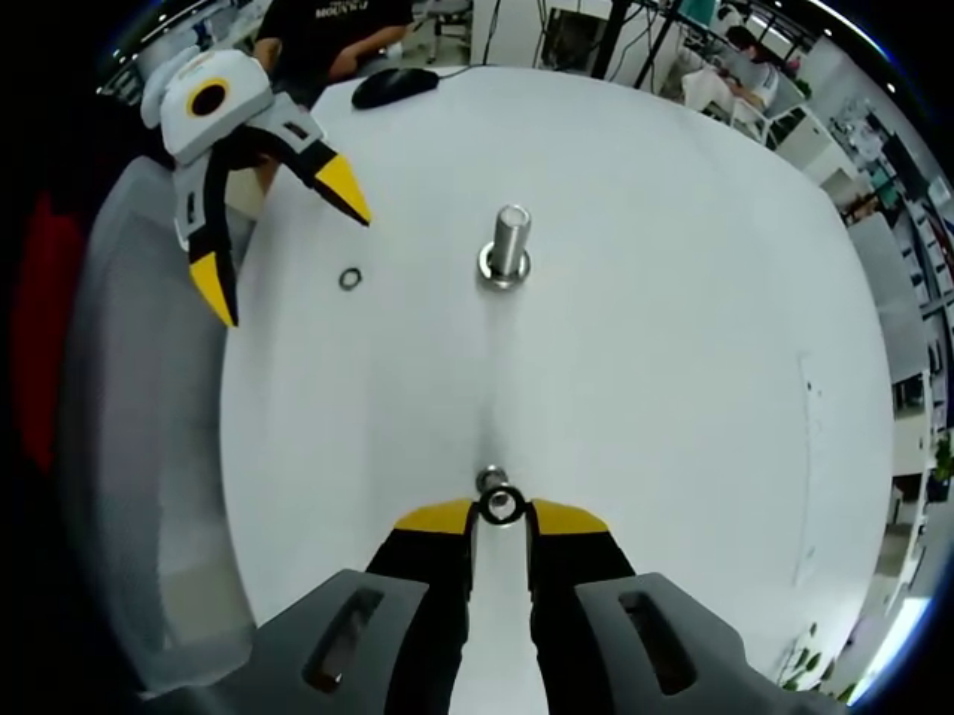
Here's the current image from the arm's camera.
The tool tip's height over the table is 6.5 centimetres.
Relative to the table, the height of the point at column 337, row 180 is 7.7 centimetres.
